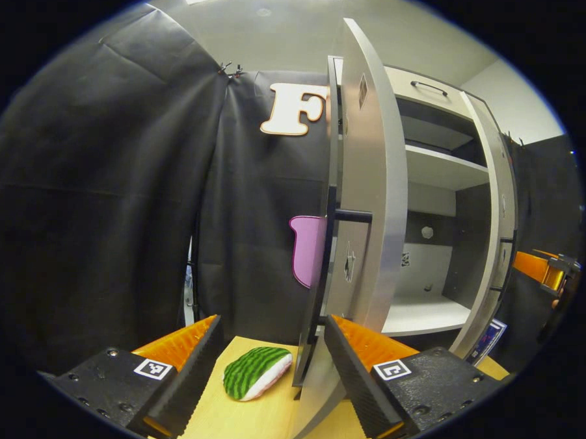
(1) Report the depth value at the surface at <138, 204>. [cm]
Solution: Approx. 36.1 centimetres
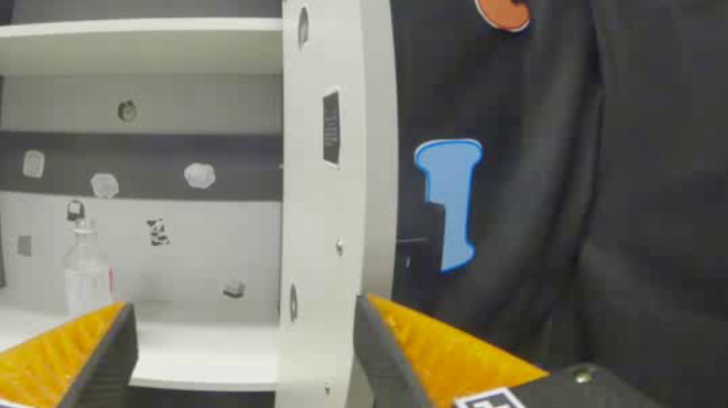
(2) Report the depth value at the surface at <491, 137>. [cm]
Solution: Approx. 86.2 centimetres
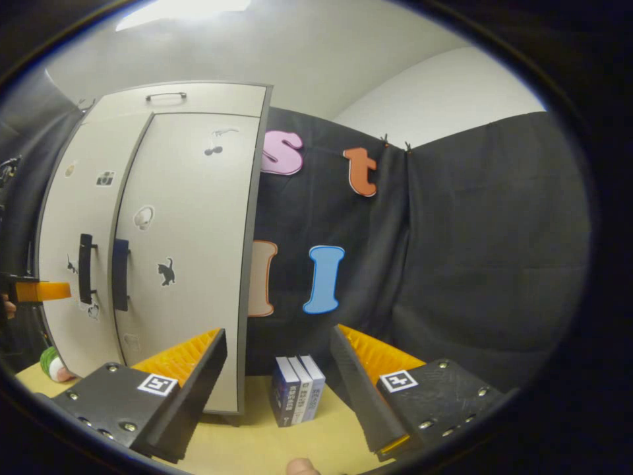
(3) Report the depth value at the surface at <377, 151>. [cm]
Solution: Approx. 94.1 centimetres
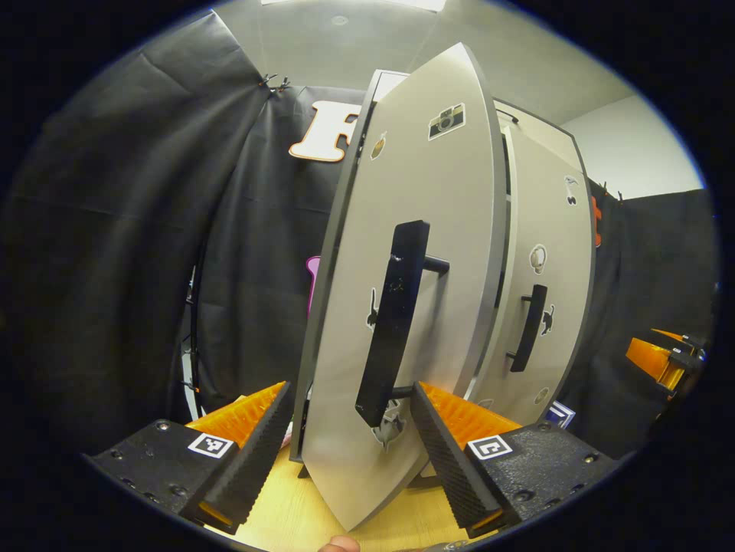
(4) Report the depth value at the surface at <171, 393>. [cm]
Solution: Approx. 44.3 centimetres
